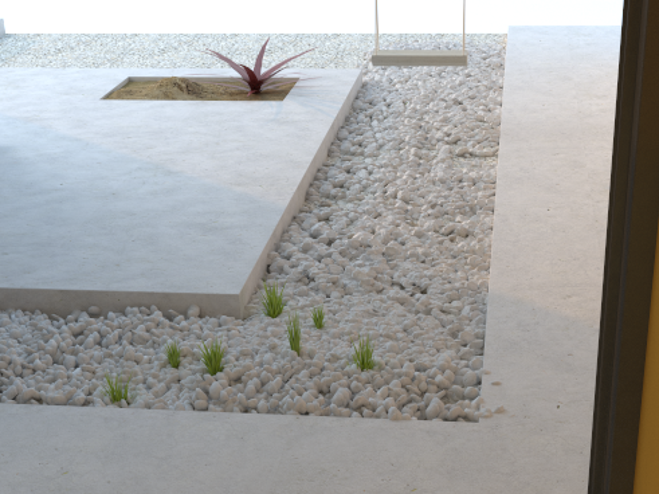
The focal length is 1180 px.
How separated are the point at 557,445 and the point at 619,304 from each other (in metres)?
1.56

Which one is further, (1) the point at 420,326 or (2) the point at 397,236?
(2) the point at 397,236

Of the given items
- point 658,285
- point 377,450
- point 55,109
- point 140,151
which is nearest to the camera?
point 658,285

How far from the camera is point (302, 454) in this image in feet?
10.2

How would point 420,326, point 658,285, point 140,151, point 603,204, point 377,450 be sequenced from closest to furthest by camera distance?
point 658,285 < point 377,450 < point 420,326 < point 603,204 < point 140,151

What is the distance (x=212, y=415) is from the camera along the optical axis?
10.9ft

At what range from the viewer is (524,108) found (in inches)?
251

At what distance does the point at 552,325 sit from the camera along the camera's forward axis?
12.5 feet

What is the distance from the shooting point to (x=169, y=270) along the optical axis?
4224 millimetres

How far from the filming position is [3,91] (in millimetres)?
6835

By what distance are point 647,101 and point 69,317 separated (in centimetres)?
287

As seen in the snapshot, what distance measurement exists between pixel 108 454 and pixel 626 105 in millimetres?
2008

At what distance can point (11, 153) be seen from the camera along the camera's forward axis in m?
5.67

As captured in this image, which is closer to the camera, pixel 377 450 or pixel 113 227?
pixel 377 450

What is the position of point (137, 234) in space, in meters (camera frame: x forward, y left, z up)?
(4.58, 0.73, 0.05)

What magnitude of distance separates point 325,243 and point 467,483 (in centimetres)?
188

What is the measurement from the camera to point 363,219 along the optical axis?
4911 mm

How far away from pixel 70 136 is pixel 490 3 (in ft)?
27.2

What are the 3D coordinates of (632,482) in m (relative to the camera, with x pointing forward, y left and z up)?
(1.68, -0.44, -0.34)

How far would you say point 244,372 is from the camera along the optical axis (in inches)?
140

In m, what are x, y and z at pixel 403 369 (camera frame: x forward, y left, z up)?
(3.54, -0.22, -0.37)

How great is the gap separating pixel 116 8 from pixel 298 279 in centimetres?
1011

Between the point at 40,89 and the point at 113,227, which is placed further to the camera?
the point at 40,89
